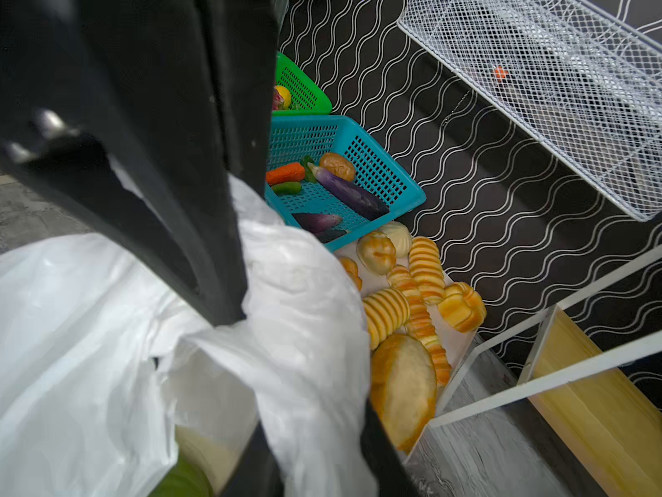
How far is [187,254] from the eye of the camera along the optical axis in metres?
0.064

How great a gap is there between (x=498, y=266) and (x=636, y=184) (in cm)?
25.9

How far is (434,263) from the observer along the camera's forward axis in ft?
1.852

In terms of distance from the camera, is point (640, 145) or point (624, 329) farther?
point (624, 329)

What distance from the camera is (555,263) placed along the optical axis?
0.494 metres

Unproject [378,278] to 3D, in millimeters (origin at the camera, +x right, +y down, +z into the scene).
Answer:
(86, 51, 520)

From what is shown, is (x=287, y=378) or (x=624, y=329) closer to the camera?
(x=287, y=378)

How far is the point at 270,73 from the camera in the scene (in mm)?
65

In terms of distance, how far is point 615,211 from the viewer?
430 millimetres

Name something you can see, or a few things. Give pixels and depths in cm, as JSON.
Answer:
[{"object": "carrot", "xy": [285, 173], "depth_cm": 53.6}]

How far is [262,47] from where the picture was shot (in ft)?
0.199

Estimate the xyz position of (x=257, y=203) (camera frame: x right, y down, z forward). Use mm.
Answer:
(-18, -11, 68)

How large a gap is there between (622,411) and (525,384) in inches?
6.23

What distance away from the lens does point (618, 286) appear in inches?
17.85

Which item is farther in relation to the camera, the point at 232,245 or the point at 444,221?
the point at 444,221

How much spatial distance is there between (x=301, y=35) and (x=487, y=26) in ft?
1.560

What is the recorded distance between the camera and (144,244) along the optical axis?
0.235ft
